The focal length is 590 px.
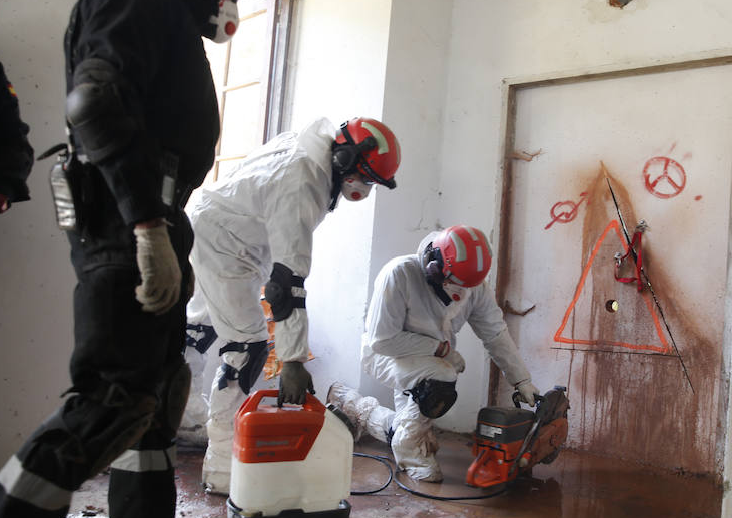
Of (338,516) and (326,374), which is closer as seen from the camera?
(338,516)

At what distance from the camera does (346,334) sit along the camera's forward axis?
13.6 feet

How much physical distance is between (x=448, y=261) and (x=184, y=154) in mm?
1772

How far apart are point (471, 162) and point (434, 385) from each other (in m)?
1.90

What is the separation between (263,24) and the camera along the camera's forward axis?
4641mm

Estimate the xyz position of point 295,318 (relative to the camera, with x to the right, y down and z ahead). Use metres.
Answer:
(-0.25, 0.21, 2.12)

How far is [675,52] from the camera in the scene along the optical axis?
3531 mm

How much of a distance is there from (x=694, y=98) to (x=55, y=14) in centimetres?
342

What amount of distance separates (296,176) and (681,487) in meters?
2.62

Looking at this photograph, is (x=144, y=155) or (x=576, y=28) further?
(x=576, y=28)

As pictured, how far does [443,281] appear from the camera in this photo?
10.3ft

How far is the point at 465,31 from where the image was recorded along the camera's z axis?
4.44 m

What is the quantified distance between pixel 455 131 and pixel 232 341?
2.50 m

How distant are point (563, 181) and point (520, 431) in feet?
6.03

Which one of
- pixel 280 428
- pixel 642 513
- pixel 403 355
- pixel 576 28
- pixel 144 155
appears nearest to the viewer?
pixel 144 155

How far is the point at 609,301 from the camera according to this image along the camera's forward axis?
3.73 meters

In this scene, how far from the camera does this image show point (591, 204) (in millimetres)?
3835

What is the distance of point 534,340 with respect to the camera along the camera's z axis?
4.00 metres

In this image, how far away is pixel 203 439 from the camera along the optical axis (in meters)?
3.15

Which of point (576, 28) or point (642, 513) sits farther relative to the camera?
point (576, 28)

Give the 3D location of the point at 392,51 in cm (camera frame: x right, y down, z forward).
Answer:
(18, -145, 412)

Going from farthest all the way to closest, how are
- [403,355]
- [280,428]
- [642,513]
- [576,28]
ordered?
[576,28] → [403,355] → [642,513] → [280,428]

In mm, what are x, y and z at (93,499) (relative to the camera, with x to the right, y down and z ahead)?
(-1074, 949, 2389)
